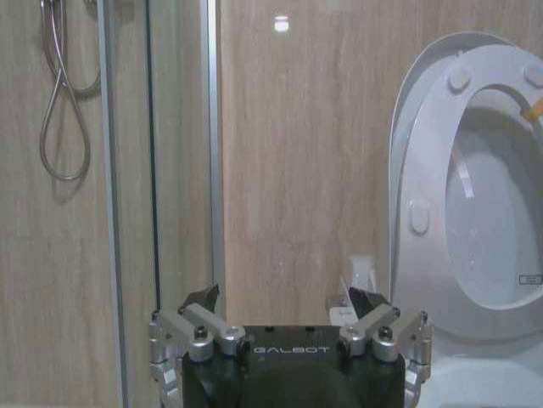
Question: What is the distance between the toilet lid at 405,170 and the surface at 395,168, measured point to point?
Answer: Roughly 2.1 centimeters in a straight line.

Question: depth of the surface at 260,73
Answer: The depth is 84.4 centimeters.

Question: What distance is the toilet lid at 405,170 from the camera at?
Answer: Roughly 50.2 centimeters from the viewpoint.

Question: Distance from the surface at 93,314 to the surface at 56,258?
Answer: Roughly 18.0 centimeters in a straight line.

Question: the depth at the surface at 59,106?
Answer: It's 85.3 centimeters away.

Question: What is the depth value of the surface at 58,193?
Answer: Roughly 87.7 centimeters from the viewpoint.

